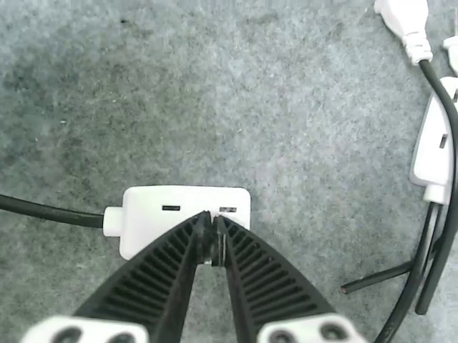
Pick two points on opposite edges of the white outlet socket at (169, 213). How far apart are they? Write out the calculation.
Physical span: about 6.2 cm
Edges: (103, 230), (249, 193)
Span in the image = sqrt((249 - 103)^2 + (230 - 193)^2) = 151 px
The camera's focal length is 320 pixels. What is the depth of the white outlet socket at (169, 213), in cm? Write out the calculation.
Depth = focal length * physical span / span in the image = 320 * 6.2 / 151 = 13.1 cm
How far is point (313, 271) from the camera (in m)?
0.150
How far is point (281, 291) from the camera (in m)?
0.088
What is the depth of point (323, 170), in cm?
15.5
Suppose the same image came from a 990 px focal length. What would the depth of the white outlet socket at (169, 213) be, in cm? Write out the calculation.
Depth = focal length * physical span / span in the image = 990 * 6.2 / 151 = 40.6 cm
